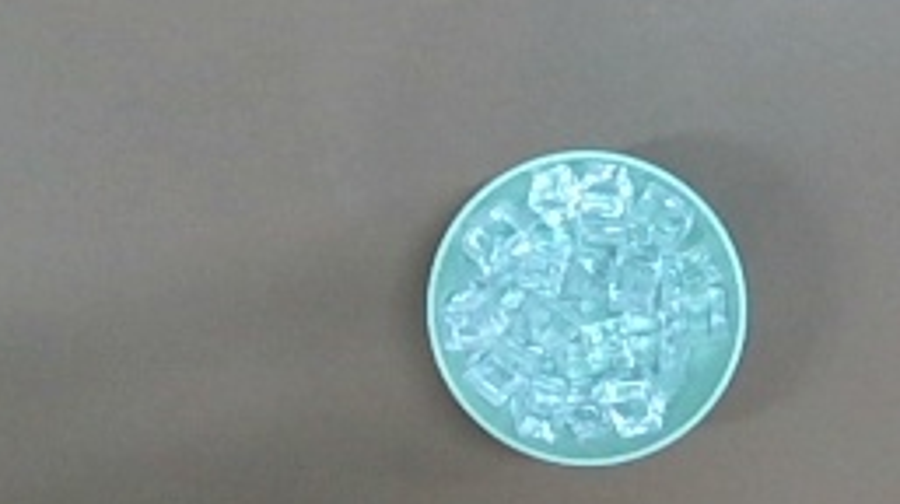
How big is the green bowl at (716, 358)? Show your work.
Actual size ≈ 13.4 cm
Edges: (428, 308), (744, 308)
Apparent size = 744 − 428 = 316 px
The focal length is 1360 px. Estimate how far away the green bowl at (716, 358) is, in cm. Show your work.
Distance from the camera = focal length × actual size / apparent size = 1360 × 13.4 / 316 = 57.7 cm
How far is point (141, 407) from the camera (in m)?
0.631
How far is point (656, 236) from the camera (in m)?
0.582
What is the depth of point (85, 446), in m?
0.633
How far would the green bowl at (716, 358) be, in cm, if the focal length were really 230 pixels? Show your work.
Distance from the camera = focal length × actual size / apparent size = 230 × 13.4 / 316 = 9.8 cm
